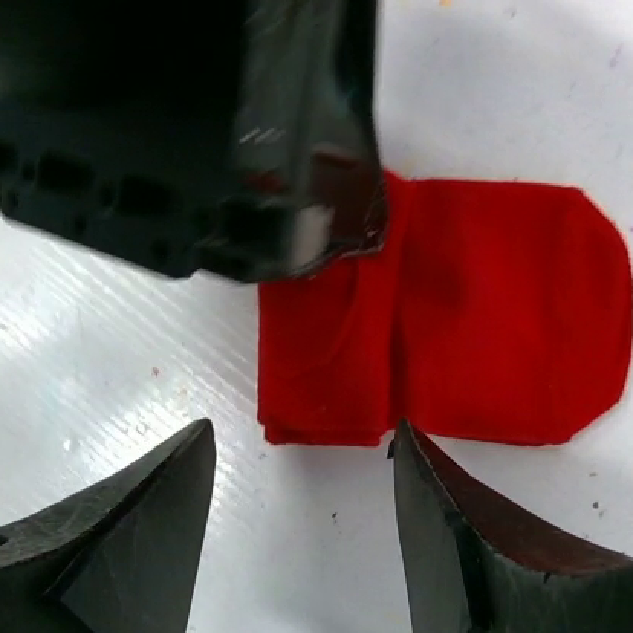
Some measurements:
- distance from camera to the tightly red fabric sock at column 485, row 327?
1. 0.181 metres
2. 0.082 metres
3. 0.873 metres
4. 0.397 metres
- 1. 0.181 metres
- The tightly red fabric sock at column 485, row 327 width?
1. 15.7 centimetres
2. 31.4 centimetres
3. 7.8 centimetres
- 3. 7.8 centimetres
